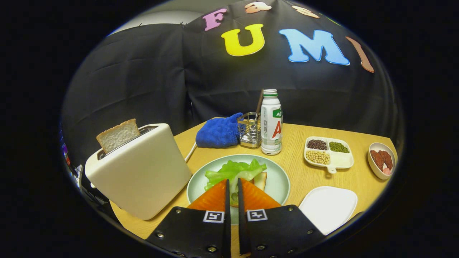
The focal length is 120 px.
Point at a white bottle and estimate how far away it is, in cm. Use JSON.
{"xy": [271, 123], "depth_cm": 29.2}
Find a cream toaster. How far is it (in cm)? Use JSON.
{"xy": [143, 172], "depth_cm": 14.6}
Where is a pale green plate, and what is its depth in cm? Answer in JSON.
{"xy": [280, 181], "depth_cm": 20.9}
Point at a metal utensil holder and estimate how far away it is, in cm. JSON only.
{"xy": [250, 133], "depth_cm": 38.3}
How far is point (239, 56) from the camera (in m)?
0.582
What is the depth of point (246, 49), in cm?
53.4
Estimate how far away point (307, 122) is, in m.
0.560
